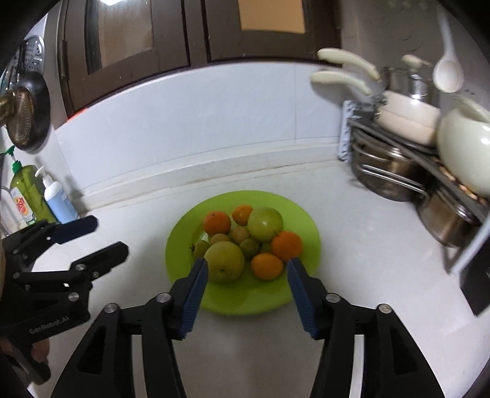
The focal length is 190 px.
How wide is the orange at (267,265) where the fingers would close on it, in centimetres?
3.7
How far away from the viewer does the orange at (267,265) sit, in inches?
8.3
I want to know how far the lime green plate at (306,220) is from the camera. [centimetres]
27.7
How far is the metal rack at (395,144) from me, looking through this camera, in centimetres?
25.2
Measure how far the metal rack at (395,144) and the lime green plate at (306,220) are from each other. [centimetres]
22.9
